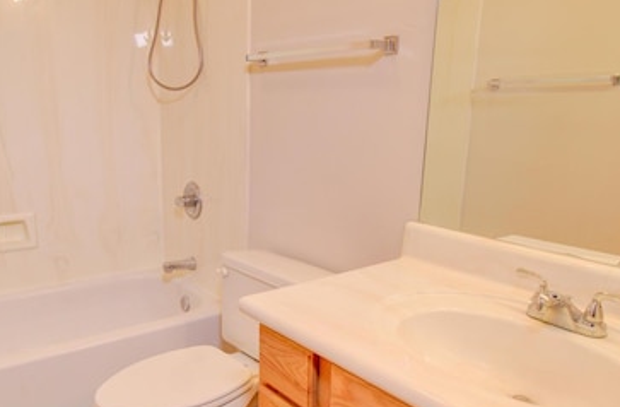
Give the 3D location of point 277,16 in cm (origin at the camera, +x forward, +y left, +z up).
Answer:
(170, 11, 63)

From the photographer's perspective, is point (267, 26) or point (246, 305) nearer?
point (246, 305)

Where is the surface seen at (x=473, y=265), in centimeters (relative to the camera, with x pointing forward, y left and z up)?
(119, -40, -16)

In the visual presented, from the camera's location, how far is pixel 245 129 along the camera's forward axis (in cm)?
187

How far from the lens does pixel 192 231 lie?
2.27 m

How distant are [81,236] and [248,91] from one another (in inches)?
44.3

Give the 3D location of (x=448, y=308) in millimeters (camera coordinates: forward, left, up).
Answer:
(1005, -288, -223)

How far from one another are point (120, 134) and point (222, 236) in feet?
2.53

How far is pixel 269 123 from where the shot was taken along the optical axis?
1.77m

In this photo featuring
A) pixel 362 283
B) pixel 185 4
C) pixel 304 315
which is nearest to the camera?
pixel 304 315

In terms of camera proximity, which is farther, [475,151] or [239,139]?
[239,139]

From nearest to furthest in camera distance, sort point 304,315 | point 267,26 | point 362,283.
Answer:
point 304,315 → point 362,283 → point 267,26

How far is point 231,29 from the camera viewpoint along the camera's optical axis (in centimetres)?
190

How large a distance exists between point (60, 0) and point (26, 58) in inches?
11.5

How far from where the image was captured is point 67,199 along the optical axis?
2.22m

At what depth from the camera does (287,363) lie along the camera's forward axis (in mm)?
941

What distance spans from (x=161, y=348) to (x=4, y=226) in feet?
3.02

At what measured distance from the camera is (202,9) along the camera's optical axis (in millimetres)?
2035

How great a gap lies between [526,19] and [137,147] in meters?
1.83

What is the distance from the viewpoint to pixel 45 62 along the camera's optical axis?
209 cm

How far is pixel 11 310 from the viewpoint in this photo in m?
2.03

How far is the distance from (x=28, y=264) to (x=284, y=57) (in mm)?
1508

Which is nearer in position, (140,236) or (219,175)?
(219,175)
